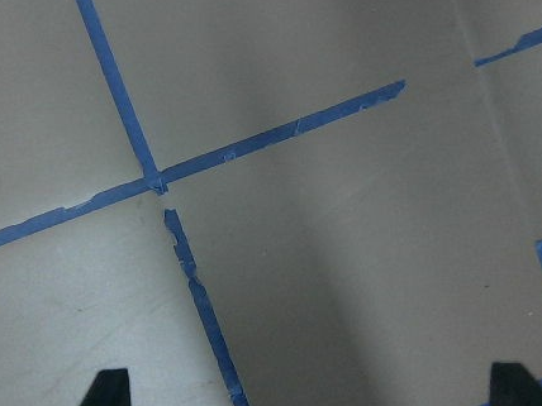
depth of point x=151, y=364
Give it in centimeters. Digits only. 41.0
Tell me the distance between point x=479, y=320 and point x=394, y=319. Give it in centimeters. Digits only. 6.3
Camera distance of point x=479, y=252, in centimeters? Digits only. 42.5
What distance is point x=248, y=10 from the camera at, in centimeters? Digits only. 39.2
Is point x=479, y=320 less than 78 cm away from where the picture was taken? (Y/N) Y
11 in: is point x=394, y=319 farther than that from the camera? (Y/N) Y
